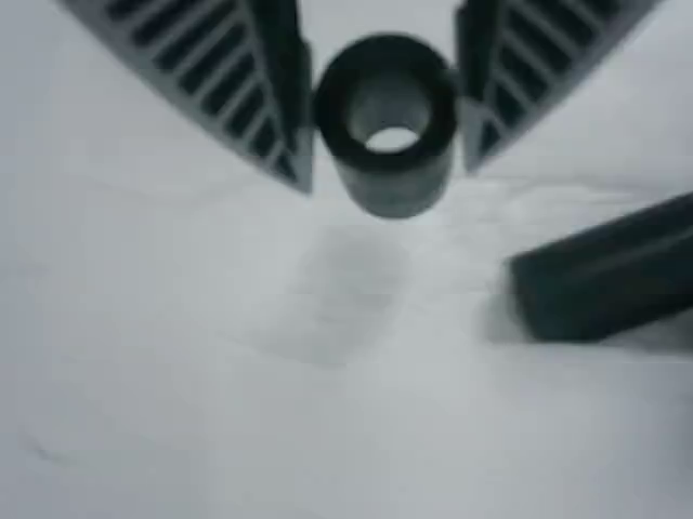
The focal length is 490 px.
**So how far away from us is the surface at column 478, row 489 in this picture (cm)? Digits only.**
18.5

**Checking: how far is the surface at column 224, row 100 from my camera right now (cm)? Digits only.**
6.7

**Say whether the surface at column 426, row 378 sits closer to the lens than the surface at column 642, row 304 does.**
No

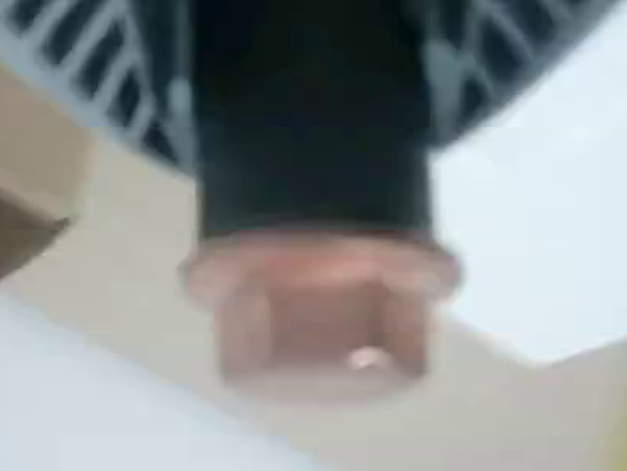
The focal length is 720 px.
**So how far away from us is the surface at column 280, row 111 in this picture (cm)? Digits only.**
12.1

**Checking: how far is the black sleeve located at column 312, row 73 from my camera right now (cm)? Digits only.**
12.2

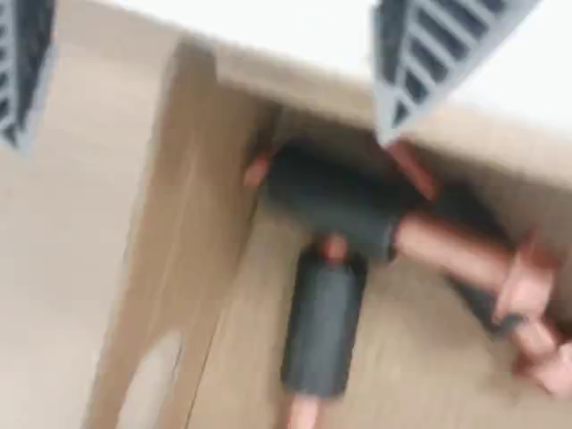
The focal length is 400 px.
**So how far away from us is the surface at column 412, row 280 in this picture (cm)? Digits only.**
19.6

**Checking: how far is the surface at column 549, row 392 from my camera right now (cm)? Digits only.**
16.4

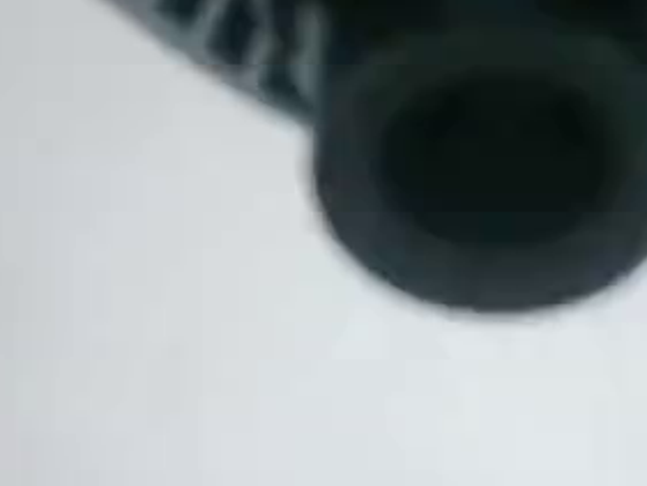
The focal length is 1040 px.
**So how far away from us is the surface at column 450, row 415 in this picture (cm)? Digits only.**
22.2

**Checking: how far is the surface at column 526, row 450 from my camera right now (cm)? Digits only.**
22.3

